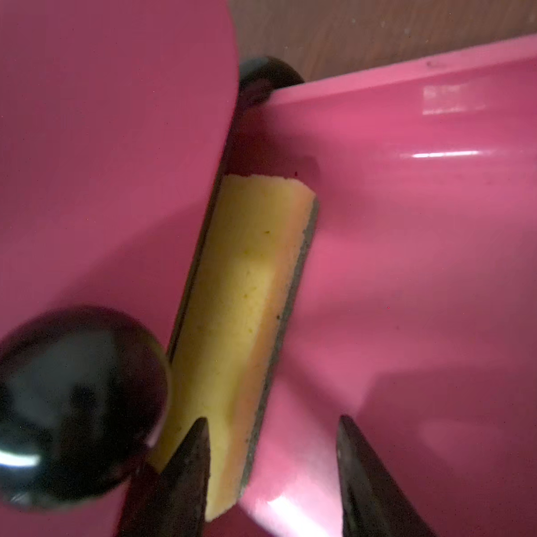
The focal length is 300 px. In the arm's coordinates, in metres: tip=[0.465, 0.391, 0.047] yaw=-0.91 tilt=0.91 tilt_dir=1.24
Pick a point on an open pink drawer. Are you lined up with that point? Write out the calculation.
Open pink drawer: pixel (487, 233)
Going straight down, the gripper lands at: (320, 418)
Offset right in the picture ~ 0.063 m
Offset up in the picture ~ 0.060 m
Picture right, in the arm's axes = (cos(yaw), sin(yaw)) = (cos(-0.91), sin(-0.91)) = (0.614, -0.790)
Picture up, in the arm's axes = (-sin(yaw), cos(yaw)) = (0.790, 0.614)
Move = offset right * picture right + offset up * picture up = 0.063 * (0.614, -0.790) + 0.060 * (0.790, 0.614) = (0.086, -0.013) m
Target = tip + move = (0.465, 0.391) + (0.086, -0.013) = (0.551, 0.378) m
Distance to move = sqrt(0.086**2 + (-0.013)**2) = 0.087 m
Lined up (within 0.02 m)? 0.087 >= 0.02, so no
